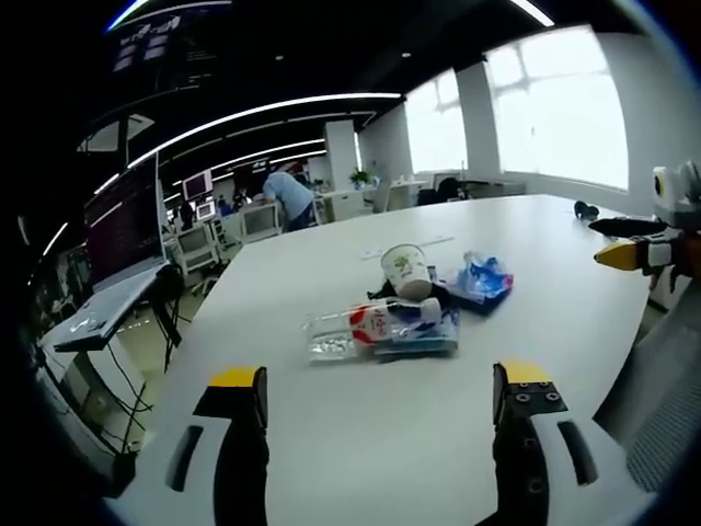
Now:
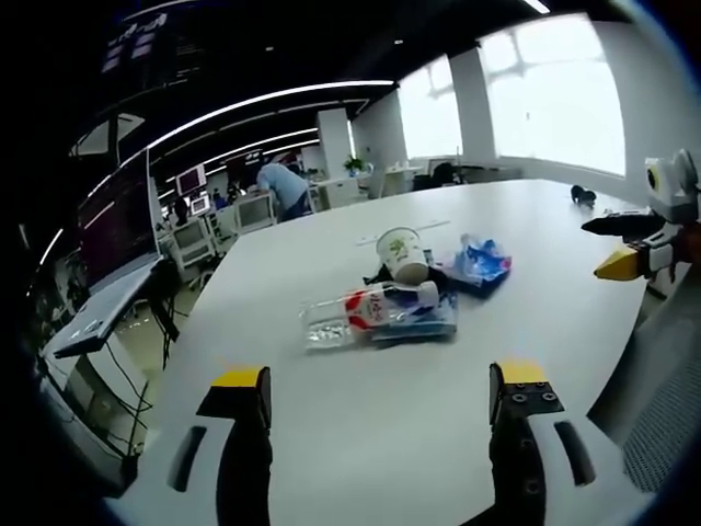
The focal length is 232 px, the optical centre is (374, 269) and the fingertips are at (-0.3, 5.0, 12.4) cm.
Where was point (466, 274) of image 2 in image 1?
[468, 291]
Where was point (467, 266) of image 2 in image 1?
[469, 284]
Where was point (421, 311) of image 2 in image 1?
[423, 327]
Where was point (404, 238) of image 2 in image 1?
[409, 254]
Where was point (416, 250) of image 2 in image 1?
[420, 266]
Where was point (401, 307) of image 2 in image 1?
[404, 322]
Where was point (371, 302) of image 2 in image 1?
[374, 317]
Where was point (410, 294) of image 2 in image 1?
[413, 310]
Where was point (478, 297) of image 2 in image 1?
[479, 314]
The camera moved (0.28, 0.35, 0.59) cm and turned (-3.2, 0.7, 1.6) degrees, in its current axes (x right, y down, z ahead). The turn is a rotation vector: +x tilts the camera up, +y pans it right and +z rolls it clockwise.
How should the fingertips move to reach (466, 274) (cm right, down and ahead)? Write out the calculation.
Same point in image 1: (468, 291)
Lens distortion: small
Corrected for the turn = (468, 291) rotated by (3.2, -0.7, -1.6) degrees = (465, 275)
Shift in x = 465 - 466 = -1 px, too small to triangulate
Depth by eye ≈ 32.3 cm
Right of the camera ≈ 13.5 cm
Down from the camera ≈ 0.7 cm
Offset = (right, down, depth) - fingertips = (13.5, 0.7, 32.3) - (-0.3, 5.0, 12.4) = (13.8, -4.3, 19.9) cm
Between the fingers? no
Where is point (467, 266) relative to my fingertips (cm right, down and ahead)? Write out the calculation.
Same point in image 1: (469, 284)
Lens distortion: small
Corrected for the turn = (469, 284) rotated by (3.2, -0.7, -1.6) degrees = (466, 268)
Shift in y = 268 - 266 = 2 px, too small to triangulate
Depth by eye ≈ 32.5 cm
Right of the camera ≈ 13.8 cm
Down from the camera ≈ -0.5 cm
Offset = (right, down, depth) - fingertips = (13.8, -0.5, 32.5) - (-0.3, 5.0, 12.4) = (14.1, -5.5, 20.1) cm
Between the fingers? no
